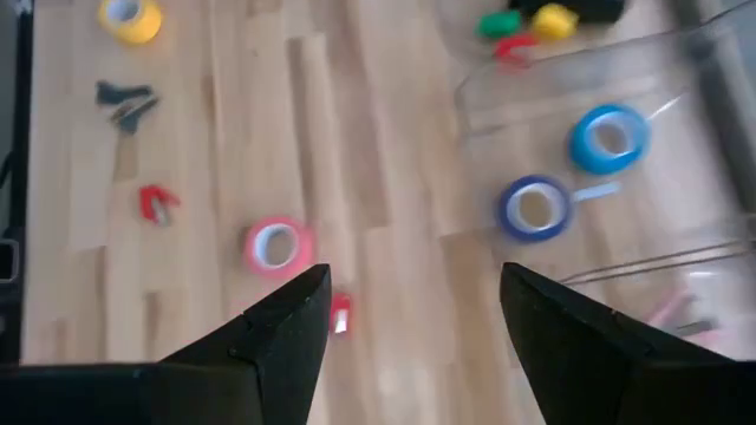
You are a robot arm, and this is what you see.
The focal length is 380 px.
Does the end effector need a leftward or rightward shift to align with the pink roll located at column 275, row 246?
left
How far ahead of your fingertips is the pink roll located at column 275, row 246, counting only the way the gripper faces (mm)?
261
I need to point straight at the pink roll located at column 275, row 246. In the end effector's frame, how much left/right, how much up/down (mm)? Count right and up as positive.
[-123, -116]
